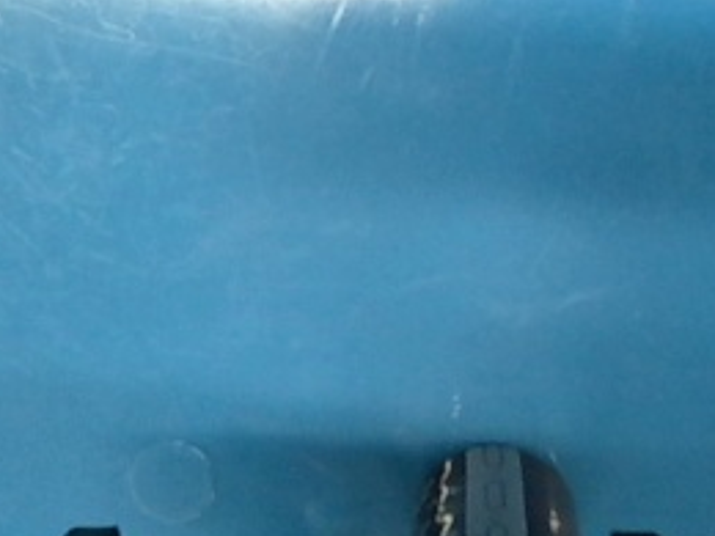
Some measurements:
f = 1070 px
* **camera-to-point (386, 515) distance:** 20.1 cm
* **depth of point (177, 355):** 19.9 cm
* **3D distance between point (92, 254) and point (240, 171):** 3.1 cm
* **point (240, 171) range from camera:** 19.0 cm
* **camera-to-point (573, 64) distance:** 17.9 cm
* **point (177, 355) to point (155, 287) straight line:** 1.3 cm
